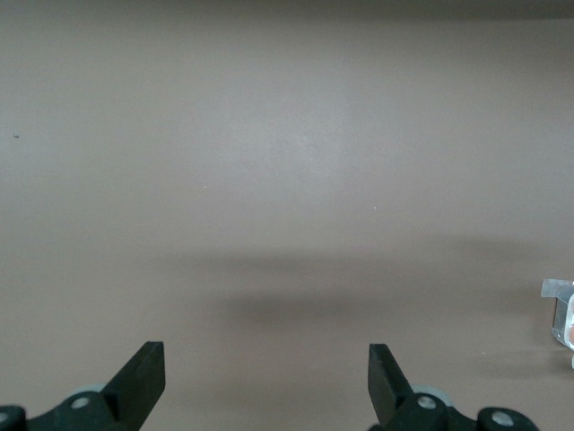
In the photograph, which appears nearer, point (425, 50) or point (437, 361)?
point (425, 50)

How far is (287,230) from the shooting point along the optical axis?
1.854 ft

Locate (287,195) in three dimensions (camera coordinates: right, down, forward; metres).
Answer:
(-0.004, -0.039, 0.561)

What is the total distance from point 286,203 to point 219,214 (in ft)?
0.362

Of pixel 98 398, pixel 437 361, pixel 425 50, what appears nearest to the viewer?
pixel 98 398

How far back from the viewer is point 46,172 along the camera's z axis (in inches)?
22.01

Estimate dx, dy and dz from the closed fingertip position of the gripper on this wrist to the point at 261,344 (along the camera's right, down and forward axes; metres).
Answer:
(-0.037, 0.147, 0.416)

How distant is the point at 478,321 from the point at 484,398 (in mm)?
136

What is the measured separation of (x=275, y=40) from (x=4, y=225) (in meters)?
0.533

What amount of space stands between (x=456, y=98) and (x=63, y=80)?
626 mm

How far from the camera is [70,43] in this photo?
21.38 inches

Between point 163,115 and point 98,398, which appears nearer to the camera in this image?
point 98,398

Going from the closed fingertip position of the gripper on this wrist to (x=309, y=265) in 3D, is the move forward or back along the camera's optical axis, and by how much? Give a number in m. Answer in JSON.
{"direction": "forward", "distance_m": 0.405}

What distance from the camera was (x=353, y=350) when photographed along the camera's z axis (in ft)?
1.904

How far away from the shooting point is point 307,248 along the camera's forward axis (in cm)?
56.7

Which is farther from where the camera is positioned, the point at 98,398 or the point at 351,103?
the point at 351,103

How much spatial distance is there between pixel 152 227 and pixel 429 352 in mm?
505

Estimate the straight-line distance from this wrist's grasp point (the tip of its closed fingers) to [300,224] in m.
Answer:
0.404

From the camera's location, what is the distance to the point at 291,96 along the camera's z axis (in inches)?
21.58

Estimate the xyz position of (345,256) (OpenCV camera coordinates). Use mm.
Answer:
(91, 60, 568)

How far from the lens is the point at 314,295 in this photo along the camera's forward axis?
0.573 m

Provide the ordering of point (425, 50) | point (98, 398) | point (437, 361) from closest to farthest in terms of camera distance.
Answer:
point (98, 398), point (425, 50), point (437, 361)

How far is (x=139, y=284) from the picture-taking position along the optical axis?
57.3 cm

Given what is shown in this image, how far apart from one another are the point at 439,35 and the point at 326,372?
57.4 centimetres

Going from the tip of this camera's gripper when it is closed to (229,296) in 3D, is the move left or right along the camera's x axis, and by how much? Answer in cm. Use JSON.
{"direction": "left", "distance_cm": 9.0}

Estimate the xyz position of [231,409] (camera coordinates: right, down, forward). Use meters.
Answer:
(-0.099, 0.324, 0.590)

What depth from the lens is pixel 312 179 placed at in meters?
0.558
